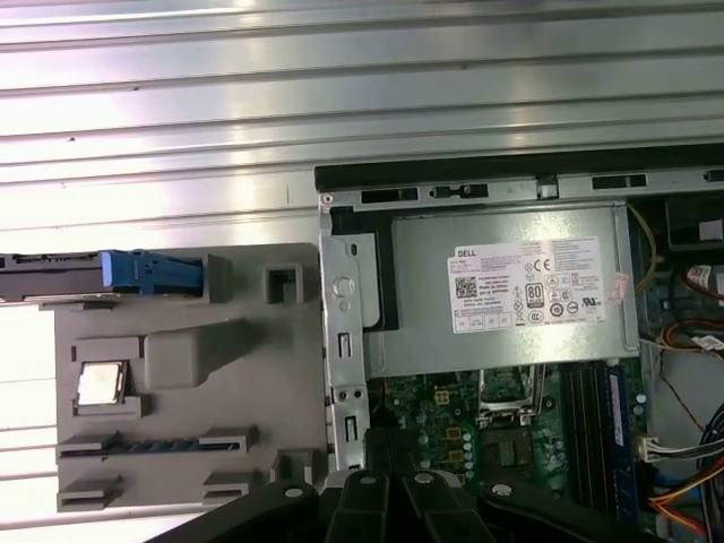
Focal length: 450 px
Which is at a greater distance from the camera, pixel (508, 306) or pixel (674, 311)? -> Pixel (674, 311) is farther.
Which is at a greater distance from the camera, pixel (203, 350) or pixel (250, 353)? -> Pixel (250, 353) is farther.
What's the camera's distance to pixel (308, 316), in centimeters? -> The camera is 37.2cm from pixel (308, 316).
